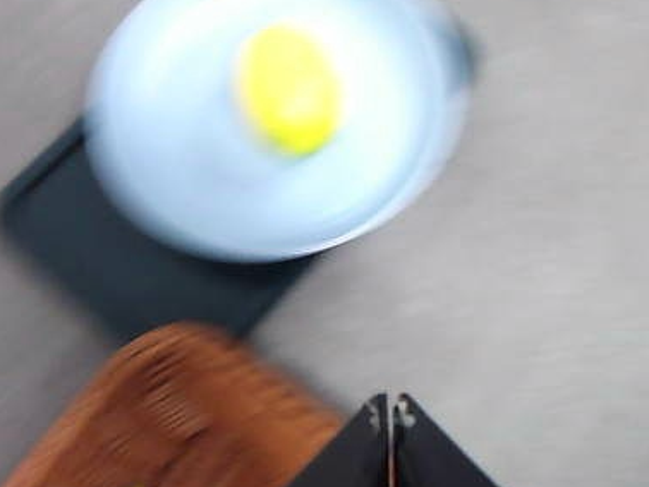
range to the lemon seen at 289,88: 42 cm.
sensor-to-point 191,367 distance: 38 cm.
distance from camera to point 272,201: 45 cm.
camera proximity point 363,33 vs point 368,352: Point 368,352.
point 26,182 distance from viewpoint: 48 cm.
